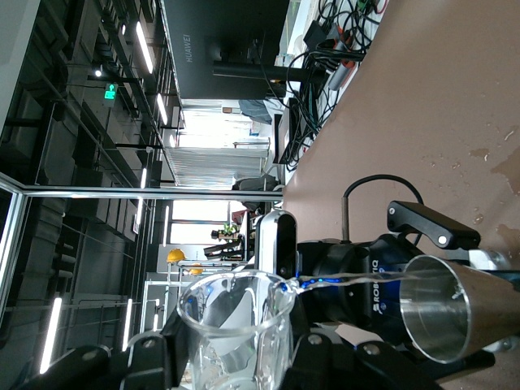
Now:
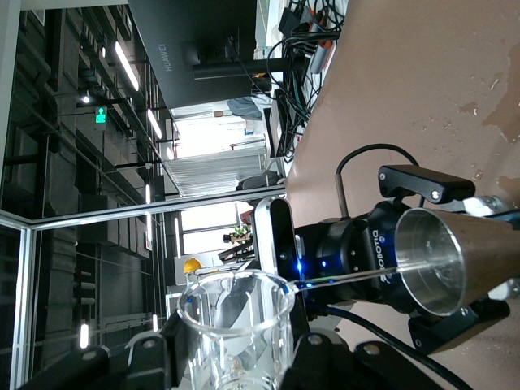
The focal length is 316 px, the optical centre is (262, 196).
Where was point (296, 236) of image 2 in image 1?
[297, 252]
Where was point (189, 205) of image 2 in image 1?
[184, 196]
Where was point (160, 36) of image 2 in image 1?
[187, 26]
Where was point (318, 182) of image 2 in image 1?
[317, 196]
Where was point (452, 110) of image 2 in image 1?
[464, 152]
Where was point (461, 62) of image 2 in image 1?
[479, 107]
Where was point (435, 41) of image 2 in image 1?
[457, 83]
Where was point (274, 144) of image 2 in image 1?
[279, 150]
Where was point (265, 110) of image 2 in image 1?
[275, 115]
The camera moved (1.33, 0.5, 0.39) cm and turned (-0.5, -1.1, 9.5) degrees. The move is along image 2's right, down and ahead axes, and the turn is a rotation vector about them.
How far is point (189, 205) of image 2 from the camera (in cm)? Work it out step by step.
Match in image 1: (184, 196)
Lens distortion: small
With the camera's turn undone = (184, 196) rotated by (0.5, 1.1, -9.5) degrees = (191, 206)
Disparity in x = 191 - 189 = 2 px, too small to triangulate
Estimated depth ≈ 142.7 cm
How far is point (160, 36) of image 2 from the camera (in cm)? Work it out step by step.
Match in image 1: (187, 26)
Lens distortion: small
With the camera's turn undone = (187, 26) rotated by (0.5, 1.1, -9.5) degrees = (166, 38)
Disparity in x = 166 - 160 = 6 px, too small to triangulate
Estimated depth ≈ 83.6 cm
